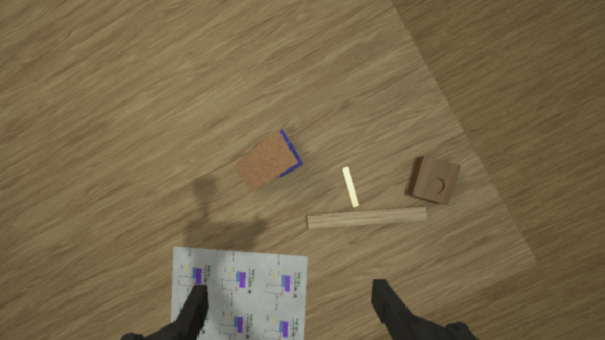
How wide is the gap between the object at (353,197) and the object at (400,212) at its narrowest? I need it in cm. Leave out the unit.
0.8

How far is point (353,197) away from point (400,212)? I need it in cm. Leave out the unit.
9.5

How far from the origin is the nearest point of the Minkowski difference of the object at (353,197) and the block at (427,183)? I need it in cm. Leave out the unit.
9.9

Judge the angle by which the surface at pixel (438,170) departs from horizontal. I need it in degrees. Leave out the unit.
0

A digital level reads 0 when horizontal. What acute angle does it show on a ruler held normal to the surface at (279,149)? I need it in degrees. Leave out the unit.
48

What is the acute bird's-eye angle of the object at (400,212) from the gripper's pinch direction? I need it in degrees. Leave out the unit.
4

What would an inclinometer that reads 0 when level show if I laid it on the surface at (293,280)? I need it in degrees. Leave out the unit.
0

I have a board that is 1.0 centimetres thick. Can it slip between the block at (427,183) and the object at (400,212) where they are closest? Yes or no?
Yes

